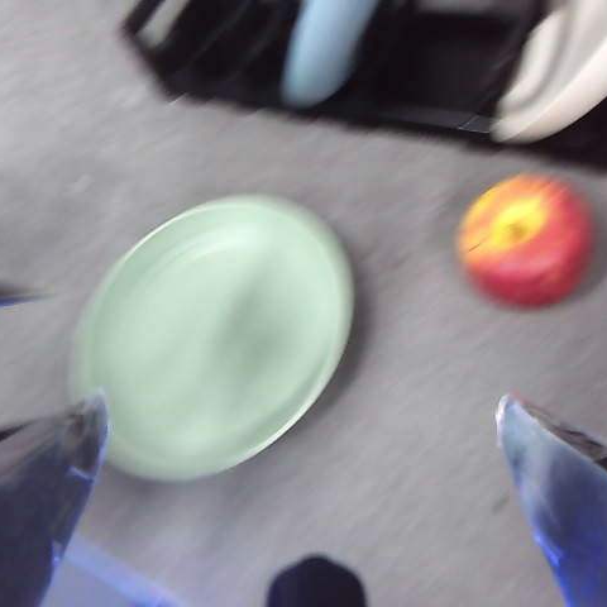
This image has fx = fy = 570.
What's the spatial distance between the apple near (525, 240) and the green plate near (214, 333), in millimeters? Just about 223 millimeters.
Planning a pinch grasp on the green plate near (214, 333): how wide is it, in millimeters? I'd put it at 203 millimeters.
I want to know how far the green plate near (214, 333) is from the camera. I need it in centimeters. It's about 41.9 centimeters away.
